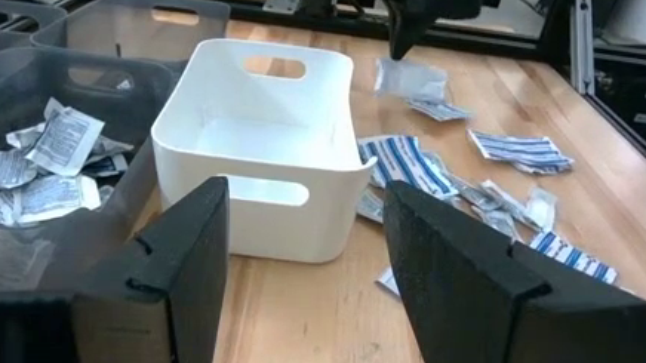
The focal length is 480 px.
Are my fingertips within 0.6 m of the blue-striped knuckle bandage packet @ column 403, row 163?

yes

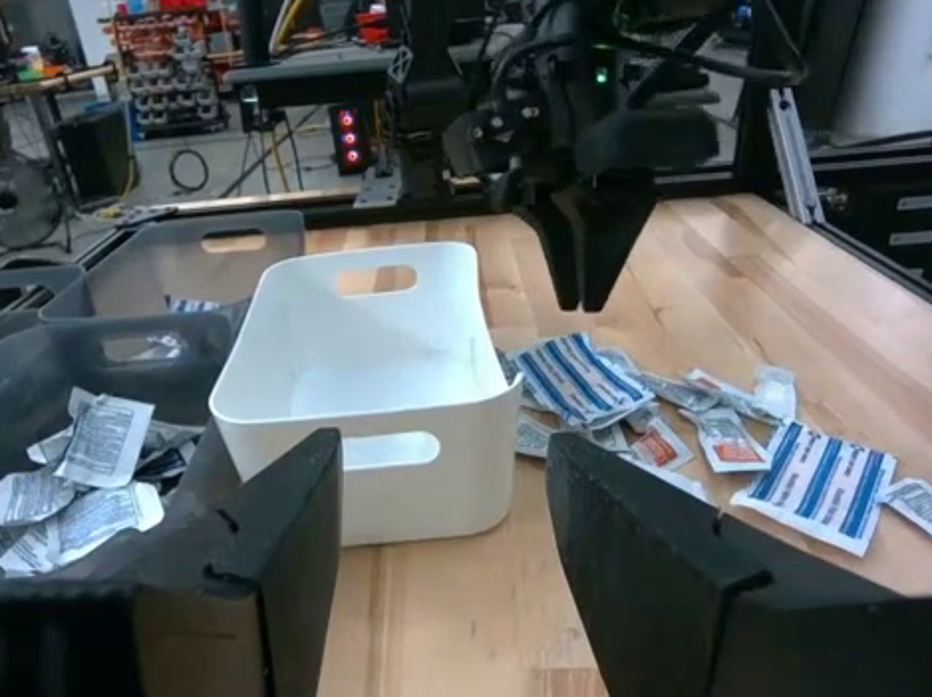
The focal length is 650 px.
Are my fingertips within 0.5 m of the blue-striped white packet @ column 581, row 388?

yes

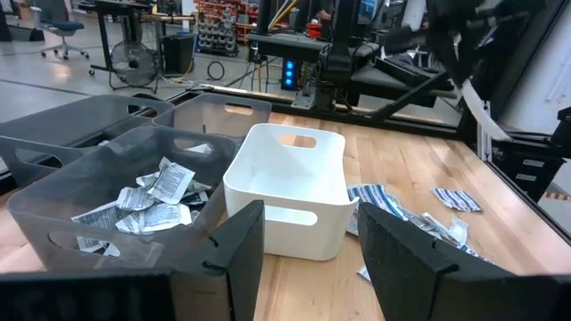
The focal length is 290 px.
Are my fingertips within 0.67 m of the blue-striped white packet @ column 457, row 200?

yes

